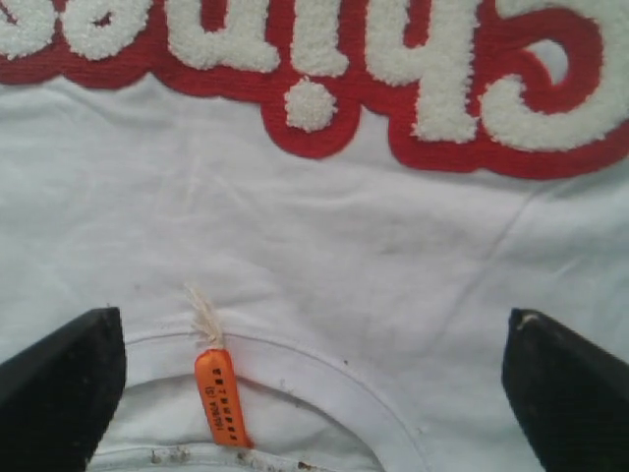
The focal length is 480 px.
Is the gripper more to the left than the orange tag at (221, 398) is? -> No
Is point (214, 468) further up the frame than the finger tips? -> No.
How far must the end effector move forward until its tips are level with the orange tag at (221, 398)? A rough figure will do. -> Approximately 0.05 metres.
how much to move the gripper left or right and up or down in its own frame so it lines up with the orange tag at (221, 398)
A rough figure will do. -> 0.04 metres to the left; 0.06 metres down.
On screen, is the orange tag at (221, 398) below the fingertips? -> Yes.
